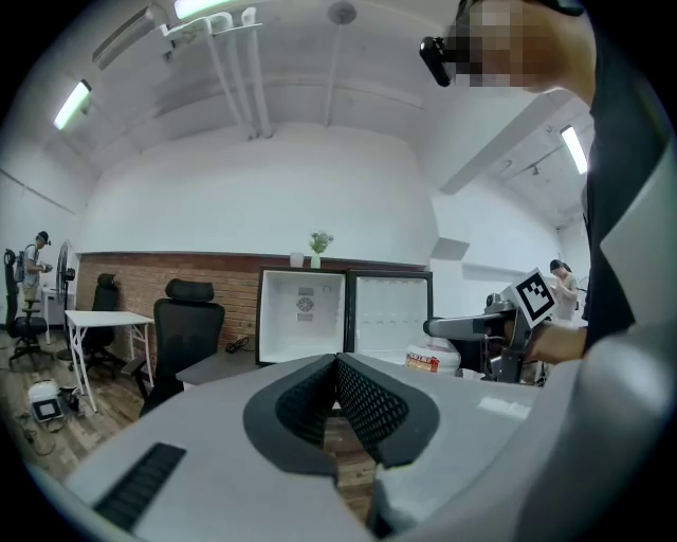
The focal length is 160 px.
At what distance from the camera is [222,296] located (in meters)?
1.242

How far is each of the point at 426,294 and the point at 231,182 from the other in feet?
6.159

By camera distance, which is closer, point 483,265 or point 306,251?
point 306,251

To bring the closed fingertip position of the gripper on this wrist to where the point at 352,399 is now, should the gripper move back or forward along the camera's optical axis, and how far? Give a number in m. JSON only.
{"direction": "back", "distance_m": 0.030}

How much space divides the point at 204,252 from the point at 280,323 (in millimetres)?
1001

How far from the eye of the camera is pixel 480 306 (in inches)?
58.92

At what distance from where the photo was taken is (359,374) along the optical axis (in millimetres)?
79

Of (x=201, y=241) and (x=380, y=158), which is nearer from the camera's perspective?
(x=201, y=241)

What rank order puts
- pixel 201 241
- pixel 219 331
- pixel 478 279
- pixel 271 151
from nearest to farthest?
1. pixel 219 331
2. pixel 201 241
3. pixel 271 151
4. pixel 478 279

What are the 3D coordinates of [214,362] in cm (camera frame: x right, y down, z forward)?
(-63.5, 46.7, 63.0)

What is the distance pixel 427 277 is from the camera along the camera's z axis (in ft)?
2.353

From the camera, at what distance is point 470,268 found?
1.525 m

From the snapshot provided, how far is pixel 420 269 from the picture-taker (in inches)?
56.79

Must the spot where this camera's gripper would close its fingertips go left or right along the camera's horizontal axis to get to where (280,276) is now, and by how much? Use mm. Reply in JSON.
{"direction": "left", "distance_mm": 306}

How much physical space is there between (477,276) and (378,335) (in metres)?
1.728

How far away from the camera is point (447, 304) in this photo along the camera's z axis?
51.47 inches

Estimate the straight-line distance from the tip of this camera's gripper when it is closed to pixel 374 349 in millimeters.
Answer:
637

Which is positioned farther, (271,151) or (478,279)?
(478,279)

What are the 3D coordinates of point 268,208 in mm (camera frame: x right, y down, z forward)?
(-620, -562, 1291)

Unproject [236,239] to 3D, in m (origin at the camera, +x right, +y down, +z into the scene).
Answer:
(-0.869, -0.271, 1.215)

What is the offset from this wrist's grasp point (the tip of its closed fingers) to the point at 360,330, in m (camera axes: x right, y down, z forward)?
(0.088, 0.207, 0.563)

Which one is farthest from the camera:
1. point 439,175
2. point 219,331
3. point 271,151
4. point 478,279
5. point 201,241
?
point 478,279

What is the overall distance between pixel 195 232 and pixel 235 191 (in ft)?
1.788

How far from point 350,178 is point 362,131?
868 mm

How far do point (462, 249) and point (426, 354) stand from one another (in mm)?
1594

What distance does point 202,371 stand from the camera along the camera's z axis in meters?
0.526

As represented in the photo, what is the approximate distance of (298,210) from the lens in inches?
51.97
